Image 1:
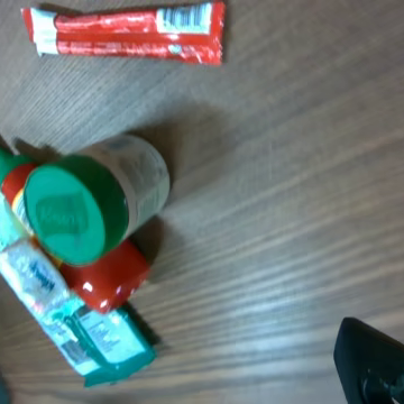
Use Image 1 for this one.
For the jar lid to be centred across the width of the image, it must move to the right.
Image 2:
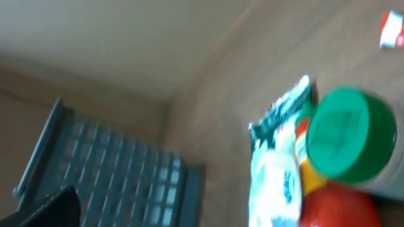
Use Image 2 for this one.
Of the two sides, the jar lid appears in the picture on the right.
